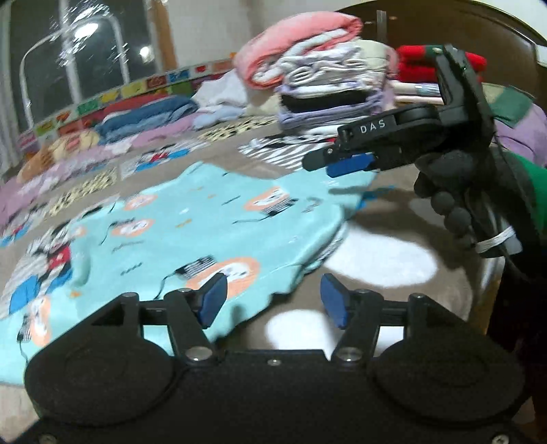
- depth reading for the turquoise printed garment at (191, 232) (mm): 284
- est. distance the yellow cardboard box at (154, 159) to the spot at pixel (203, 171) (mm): No yellow cardboard box in view
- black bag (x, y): No black bag visible
